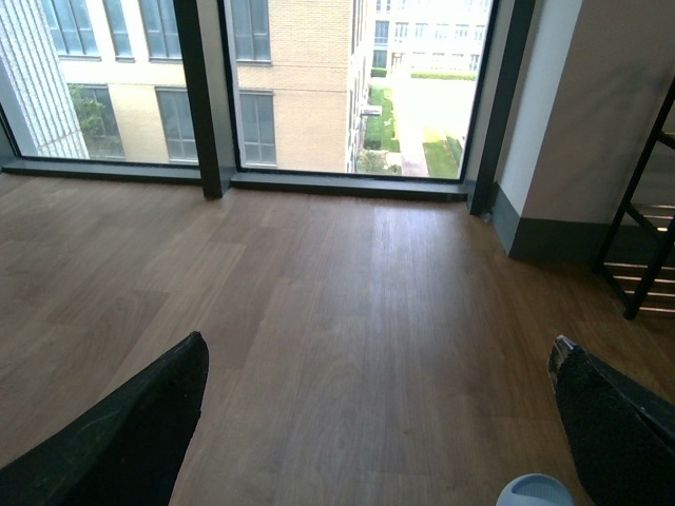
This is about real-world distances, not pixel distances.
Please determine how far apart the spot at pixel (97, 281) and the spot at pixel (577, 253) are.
Approx. 94 millimetres
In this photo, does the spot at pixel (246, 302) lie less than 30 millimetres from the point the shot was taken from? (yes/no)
No
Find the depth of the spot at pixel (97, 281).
Approx. 78 millimetres
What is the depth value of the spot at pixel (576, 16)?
Approx. 65 millimetres
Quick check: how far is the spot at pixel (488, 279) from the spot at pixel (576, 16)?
Approx. 45 millimetres
